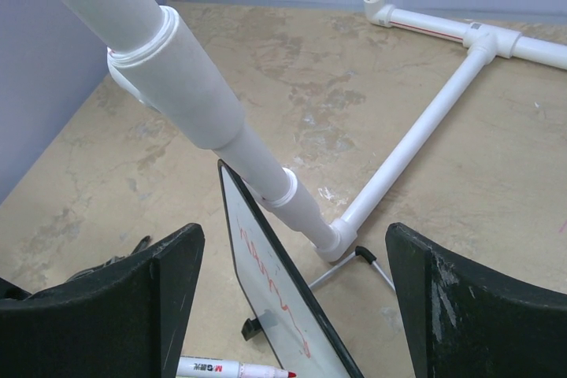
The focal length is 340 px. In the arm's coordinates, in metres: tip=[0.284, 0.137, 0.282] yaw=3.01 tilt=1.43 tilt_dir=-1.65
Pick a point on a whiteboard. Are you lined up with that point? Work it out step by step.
Whiteboard: pixel (312, 353)
Where the gripper would land if lowered straight down: (375, 357)
Offset right in the image ≈ -0.021 m
Offset up in the image ≈ -0.023 m
Image right, in the arm's axes = (cos(yaw), sin(yaw)) = (cos(3.01), sin(3.01)) = (-0.991, 0.131)
Image up, in the arm's axes = (-sin(yaw), cos(yaw)) = (-0.131, -0.991)
Move = offset right × image right + offset up × image up = -0.021 × (-0.991, 0.131) + (-0.023) × (-0.131, -0.991) = (0.024, 0.020) m
New position = tip + move = (0.284, 0.137) + (0.024, 0.020) = (0.308, 0.157) m
Distance to move = √(0.024² + 0.020²) = 0.031 m
Lined up (within 0.02 m)? 0.031 ≥ 0.02, so no
